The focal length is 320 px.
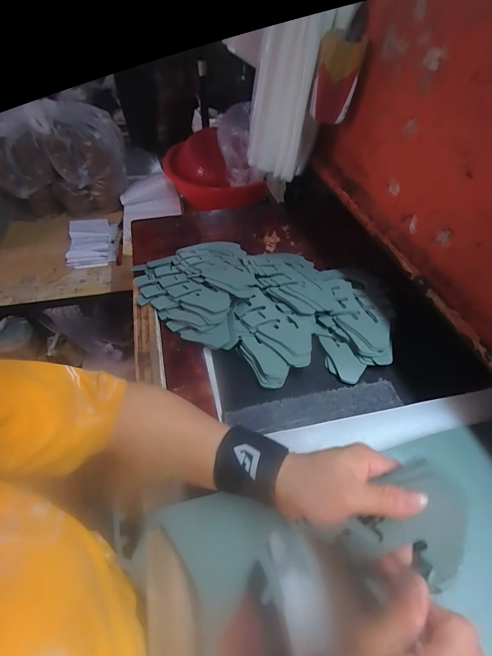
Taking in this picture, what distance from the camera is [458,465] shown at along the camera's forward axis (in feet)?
1.12

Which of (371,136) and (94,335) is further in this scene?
(94,335)

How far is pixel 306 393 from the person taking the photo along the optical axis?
16.92 inches

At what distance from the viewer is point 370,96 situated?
19.06 inches

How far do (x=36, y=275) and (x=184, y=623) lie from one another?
2.889 feet

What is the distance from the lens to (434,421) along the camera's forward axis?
370mm

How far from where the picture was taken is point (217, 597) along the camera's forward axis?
0.28m

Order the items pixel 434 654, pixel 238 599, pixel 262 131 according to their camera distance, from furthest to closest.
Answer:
pixel 262 131
pixel 238 599
pixel 434 654

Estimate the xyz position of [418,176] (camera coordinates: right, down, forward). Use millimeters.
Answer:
(231, -202, 422)

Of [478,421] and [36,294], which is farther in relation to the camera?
[36,294]

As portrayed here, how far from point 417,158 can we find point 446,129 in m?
0.05

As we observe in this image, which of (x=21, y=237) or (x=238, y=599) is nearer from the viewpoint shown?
(x=238, y=599)

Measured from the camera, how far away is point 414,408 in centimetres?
38.0

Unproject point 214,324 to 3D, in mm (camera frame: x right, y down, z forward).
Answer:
(-46, -6, 464)

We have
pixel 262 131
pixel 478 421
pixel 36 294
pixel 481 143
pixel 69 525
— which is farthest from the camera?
pixel 36 294

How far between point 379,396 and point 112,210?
978 mm

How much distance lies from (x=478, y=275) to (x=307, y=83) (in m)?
0.38

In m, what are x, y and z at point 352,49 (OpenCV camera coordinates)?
(0.149, -0.391, 0.443)

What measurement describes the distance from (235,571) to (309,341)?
0.28 meters

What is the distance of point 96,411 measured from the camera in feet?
0.93

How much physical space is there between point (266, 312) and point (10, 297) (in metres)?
0.72

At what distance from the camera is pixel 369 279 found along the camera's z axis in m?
0.56

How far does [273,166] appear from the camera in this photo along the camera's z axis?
0.57 m
